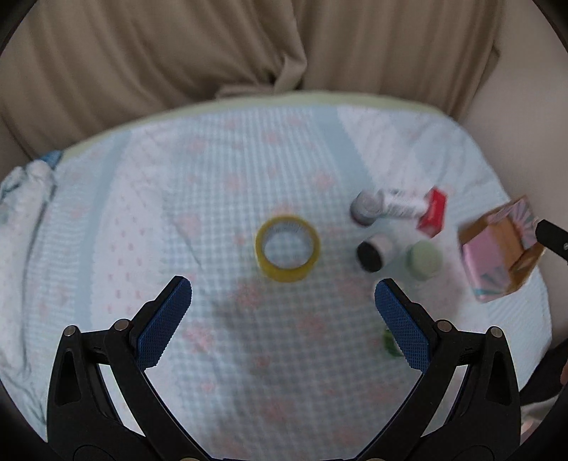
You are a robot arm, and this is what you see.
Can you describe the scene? A bed with a pale patterned sheet has several small round objects and an open box lying on it. Brownish curtains hang behind the bed. Dark gripper parts with blue pads are in the foreground.
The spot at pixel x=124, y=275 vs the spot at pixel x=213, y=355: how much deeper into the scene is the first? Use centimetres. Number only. 4
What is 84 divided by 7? 84 divided by 7 is 12.
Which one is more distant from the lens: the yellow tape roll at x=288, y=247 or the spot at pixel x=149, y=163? spot at pixel x=149, y=163
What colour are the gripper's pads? Dark blue.
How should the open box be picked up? Gently, without crushing its sides.
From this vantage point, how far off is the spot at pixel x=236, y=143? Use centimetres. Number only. 46
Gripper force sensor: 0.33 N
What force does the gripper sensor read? 0.33 N.
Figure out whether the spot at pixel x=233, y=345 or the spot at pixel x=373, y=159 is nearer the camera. spot at pixel x=233, y=345
